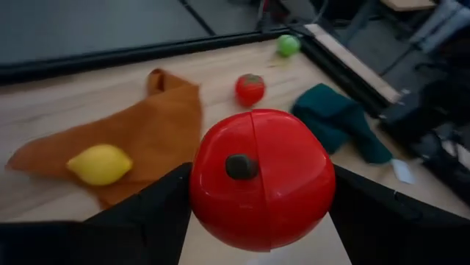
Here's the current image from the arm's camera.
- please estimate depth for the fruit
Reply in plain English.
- Judging by eye, the fruit is 81 millimeters from the camera.
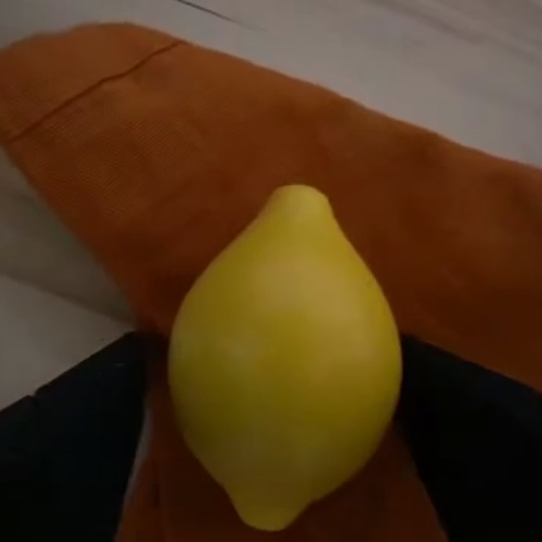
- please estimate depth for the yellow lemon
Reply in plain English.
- Judging by eye, the yellow lemon is 77 millimeters from the camera.
